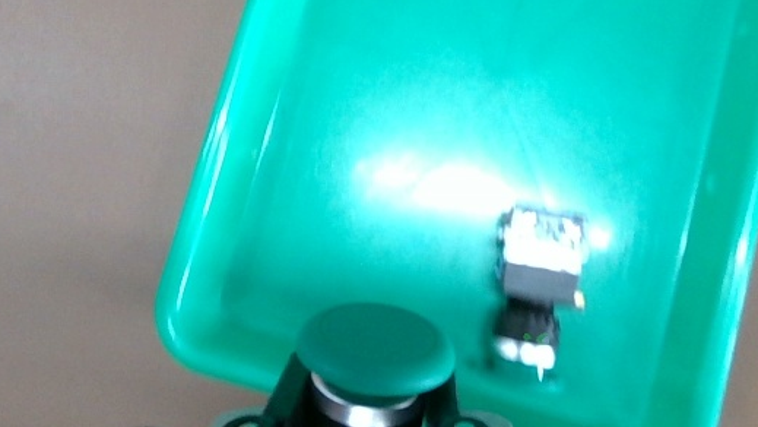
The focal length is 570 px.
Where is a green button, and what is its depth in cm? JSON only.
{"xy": [376, 350], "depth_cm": 13.7}
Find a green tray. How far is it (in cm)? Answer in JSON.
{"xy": [497, 19], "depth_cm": 28.8}
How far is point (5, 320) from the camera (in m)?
0.282
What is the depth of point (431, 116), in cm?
28.4
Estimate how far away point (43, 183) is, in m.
0.289
